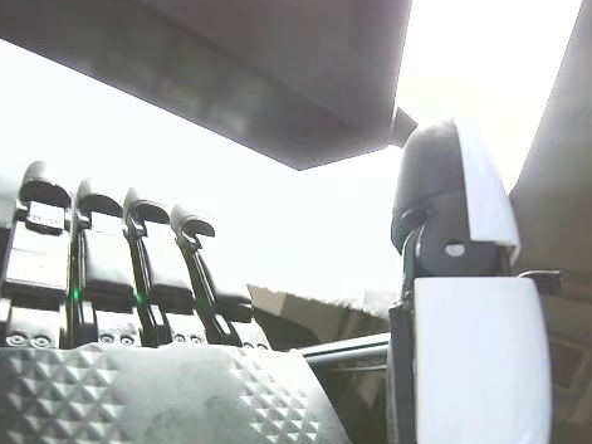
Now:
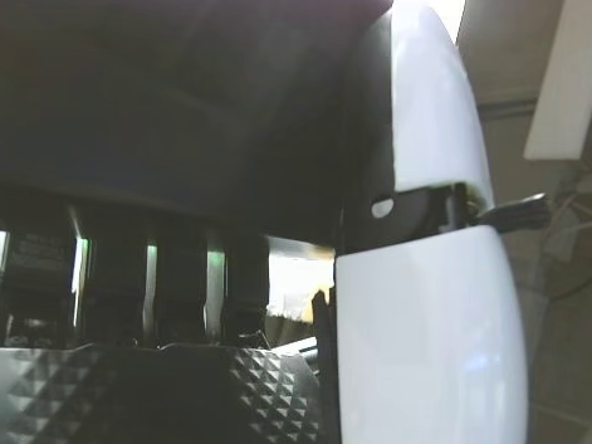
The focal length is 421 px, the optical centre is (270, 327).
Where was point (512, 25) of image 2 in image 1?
out of view
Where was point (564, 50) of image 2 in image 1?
out of view
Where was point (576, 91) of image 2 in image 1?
out of view
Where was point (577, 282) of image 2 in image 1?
out of view
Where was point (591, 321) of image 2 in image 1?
out of view
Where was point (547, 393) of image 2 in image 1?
out of view
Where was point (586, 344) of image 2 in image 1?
out of view
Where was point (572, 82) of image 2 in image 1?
out of view
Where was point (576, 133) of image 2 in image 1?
out of view
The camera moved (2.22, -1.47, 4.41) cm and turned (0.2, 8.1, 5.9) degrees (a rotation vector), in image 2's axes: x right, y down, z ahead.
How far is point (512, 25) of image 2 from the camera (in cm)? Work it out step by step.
Same point in image 1: out of view, so can't triangulate
Depth ~ 183.0 cm
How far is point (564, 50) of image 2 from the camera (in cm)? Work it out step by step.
Same point in image 1: out of view, so can't triangulate
Depth ~ 167.4 cm
